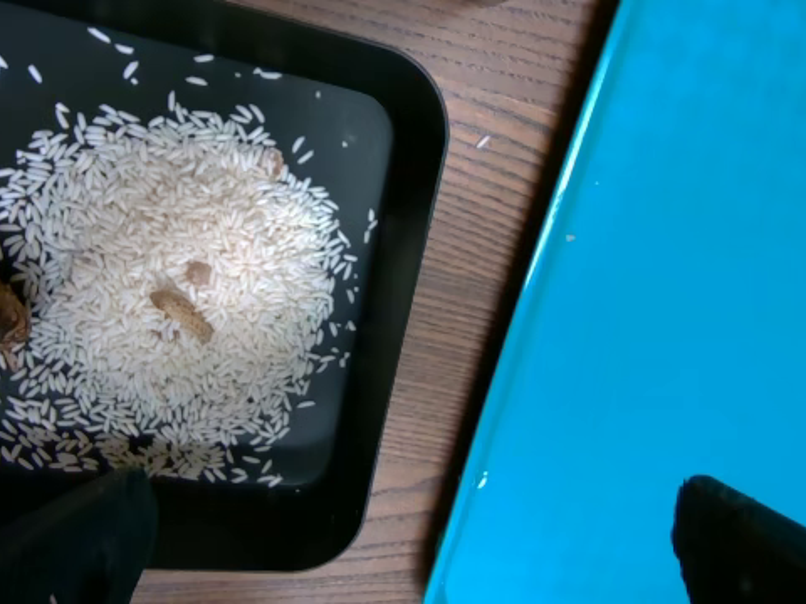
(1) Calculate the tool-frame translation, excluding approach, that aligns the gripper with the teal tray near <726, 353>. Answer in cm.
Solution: 16 cm right and 7 cm down
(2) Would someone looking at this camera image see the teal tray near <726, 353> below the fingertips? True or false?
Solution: false
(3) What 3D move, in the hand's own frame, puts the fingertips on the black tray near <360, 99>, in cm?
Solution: 2 cm left, 5 cm up and 14 cm forward
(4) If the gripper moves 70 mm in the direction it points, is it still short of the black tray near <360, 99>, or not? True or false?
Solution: true
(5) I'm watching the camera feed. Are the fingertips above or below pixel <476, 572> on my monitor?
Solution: above
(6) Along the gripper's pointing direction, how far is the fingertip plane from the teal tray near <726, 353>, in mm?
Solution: 162 mm
